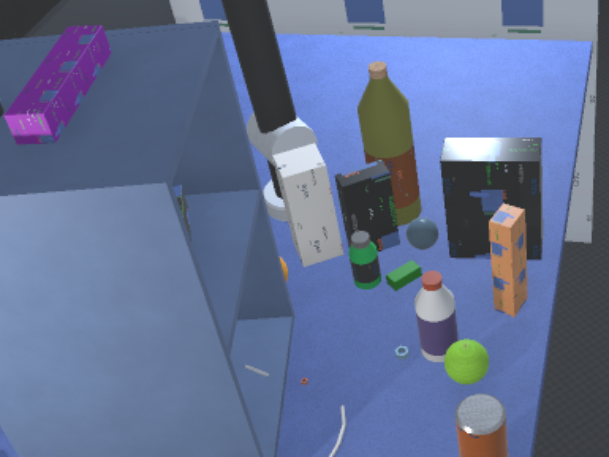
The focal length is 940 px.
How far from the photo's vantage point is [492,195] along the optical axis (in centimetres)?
150.4

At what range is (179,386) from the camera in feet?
3.892

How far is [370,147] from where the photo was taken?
63.35 inches

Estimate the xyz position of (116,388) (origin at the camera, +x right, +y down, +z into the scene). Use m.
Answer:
(-0.228, 0.196, 1.197)

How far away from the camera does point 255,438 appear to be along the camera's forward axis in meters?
1.257

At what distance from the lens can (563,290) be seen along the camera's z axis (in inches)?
92.56

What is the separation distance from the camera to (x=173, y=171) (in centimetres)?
100.4

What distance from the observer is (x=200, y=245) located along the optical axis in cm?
131.5

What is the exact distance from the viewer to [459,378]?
1.375 metres

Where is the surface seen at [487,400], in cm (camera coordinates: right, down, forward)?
(24.0, 22.7, 122.2)

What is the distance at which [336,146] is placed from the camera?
6.329ft

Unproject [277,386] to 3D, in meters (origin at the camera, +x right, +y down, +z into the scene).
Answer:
(-0.039, 0.240, 1.452)
